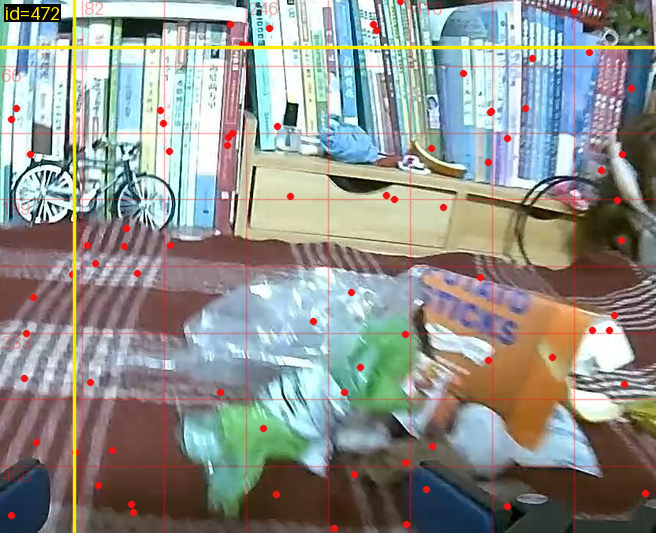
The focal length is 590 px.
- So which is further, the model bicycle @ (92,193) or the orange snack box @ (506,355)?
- The model bicycle is the farther one.
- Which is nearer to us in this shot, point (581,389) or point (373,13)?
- point (581,389)
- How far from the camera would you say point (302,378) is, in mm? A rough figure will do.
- It's about 249 millimeters away.
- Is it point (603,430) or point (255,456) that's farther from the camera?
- Farther: point (603,430)
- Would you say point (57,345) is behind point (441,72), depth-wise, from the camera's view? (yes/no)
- no
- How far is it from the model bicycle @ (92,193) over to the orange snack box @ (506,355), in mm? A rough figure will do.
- Around 462 millimeters, point to point.
